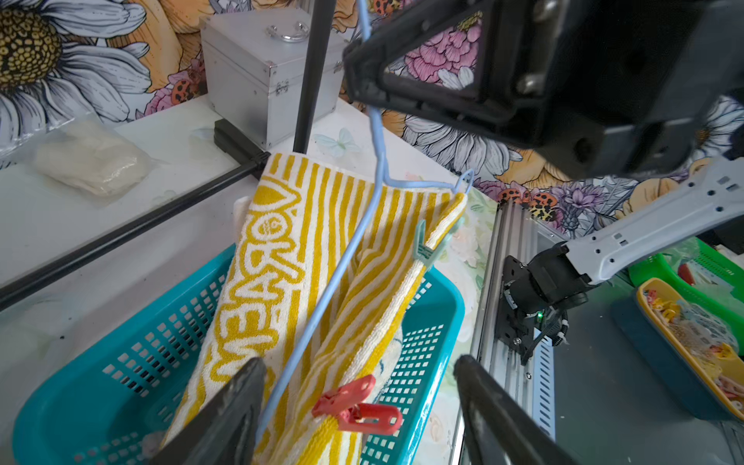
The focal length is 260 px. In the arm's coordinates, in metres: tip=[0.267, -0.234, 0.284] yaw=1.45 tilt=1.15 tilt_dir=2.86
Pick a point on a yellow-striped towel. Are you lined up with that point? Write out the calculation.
Yellow-striped towel: at (311, 199)
Where the gripper would land if lowered vertically: (285, 417)
Error right in the picture: about -0.019 m, after correcting for the viewing angle (in raw pixels, the point is right of the landing spot)
Error up in the picture: about 0.197 m
Picture right, in the arm's axes = (cos(yaw), sin(yaw)) = (cos(1.45), sin(1.45)) = (0.121, 0.993)
Picture up, in the arm's axes = (-sin(yaw), cos(yaw)) = (-0.993, 0.121)
Move = error right * picture right + error up * picture up = -0.019 * (0.121, 0.993) + 0.197 * (-0.993, 0.121) = (-0.198, 0.005) m
Goal = tip + move = (0.267, -0.234) + (-0.198, 0.005) = (0.069, -0.229) m
Distance to move = sqrt((-0.198)^2 + 0.005^2) = 0.198 m
Lined up (within 0.02 m)? 0.198 >= 0.02, so no
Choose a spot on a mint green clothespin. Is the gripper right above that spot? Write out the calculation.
Mint green clothespin: at (427, 257)
Where the gripper would land if lowered vertically: (285, 417)
Error right in the picture: about 0.066 m
Error up in the picture: about 0.085 m
Picture right, in the arm's axes = (cos(yaw), sin(yaw)) = (cos(1.45), sin(1.45)) = (0.121, 0.993)
Picture up, in the arm's axes = (-sin(yaw), cos(yaw)) = (-0.993, 0.121)
Move = error right * picture right + error up * picture up = 0.066 * (0.121, 0.993) + 0.085 * (-0.993, 0.121) = (-0.076, 0.076) m
Goal = tip + move = (0.267, -0.234) + (-0.076, 0.076) = (0.191, -0.158) m
Distance to move = sqrt((-0.076)^2 + 0.076^2) = 0.107 m
Lined up (within 0.02 m)? 0.107 >= 0.02, so no
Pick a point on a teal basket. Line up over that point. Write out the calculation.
Teal basket: at (109, 399)
Where the gripper would land if lowered vertically: (285, 417)
Error right in the picture: about -0.155 m
Error up in the picture: about 0.007 m
Picture right, in the arm's axes = (cos(yaw), sin(yaw)) = (cos(1.45), sin(1.45)) = (0.121, 0.993)
Picture up, in the arm's axes = (-sin(yaw), cos(yaw)) = (-0.993, 0.121)
Move = error right * picture right + error up * picture up = -0.155 * (0.121, 0.993) + 0.007 * (-0.993, 0.121) = (-0.026, -0.153) m
Goal = tip + move = (0.267, -0.234) + (-0.026, -0.153) = (0.241, -0.387) m
Distance to move = sqrt((-0.026)^2 + (-0.153)^2) = 0.155 m
Lined up before the move (within 0.02 m)? 0.155 >= 0.02, so no
